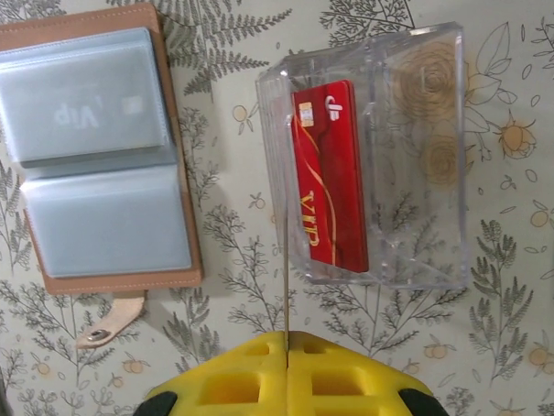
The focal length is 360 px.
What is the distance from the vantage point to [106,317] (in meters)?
0.220

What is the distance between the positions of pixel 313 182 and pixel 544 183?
13.2 centimetres

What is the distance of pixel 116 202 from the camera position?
0.209 metres

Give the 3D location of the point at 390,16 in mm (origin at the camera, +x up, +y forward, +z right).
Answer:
(98, 182, 58)

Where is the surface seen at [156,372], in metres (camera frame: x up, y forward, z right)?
(-0.114, 0.246, -0.084)

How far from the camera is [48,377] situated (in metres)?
0.256

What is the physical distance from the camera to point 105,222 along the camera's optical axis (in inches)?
8.37

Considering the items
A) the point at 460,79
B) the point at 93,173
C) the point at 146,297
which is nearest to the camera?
the point at 460,79

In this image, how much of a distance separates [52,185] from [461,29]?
9.47 inches

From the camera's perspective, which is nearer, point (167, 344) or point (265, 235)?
point (265, 235)

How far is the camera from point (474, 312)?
214 millimetres

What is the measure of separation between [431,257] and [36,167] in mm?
238

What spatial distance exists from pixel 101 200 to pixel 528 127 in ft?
0.791

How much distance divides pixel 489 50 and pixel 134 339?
10.77 inches

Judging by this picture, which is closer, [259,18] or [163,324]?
[259,18]

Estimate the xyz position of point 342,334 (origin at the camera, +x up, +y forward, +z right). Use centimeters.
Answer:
(-8.1, 22.6, 4.1)

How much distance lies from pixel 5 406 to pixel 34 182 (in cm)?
18.2

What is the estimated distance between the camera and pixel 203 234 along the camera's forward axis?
0.219 m

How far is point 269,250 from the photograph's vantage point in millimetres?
217

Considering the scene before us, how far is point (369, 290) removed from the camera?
217 mm

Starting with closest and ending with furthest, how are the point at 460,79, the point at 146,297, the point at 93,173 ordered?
the point at 460,79 < the point at 93,173 < the point at 146,297

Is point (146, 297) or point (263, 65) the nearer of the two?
point (263, 65)

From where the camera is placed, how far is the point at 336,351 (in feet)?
0.251
